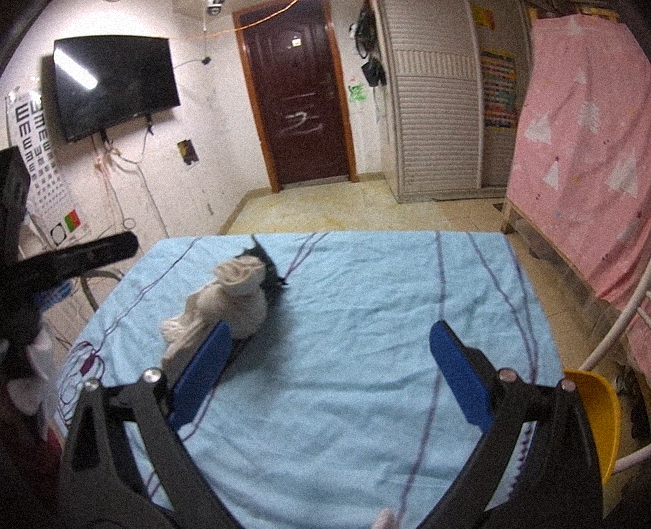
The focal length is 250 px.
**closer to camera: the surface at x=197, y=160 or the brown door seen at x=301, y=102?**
The surface at x=197, y=160 is nearer the lens.

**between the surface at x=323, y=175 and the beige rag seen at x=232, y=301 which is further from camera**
The surface at x=323, y=175, I'd say.

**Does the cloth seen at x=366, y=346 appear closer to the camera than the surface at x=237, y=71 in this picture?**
yes

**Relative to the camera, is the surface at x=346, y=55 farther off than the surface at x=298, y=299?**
yes

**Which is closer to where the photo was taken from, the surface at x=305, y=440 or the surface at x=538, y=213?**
Should be the surface at x=305, y=440.

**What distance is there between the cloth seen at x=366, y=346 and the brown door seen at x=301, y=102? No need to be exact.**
It's about 8 ft.

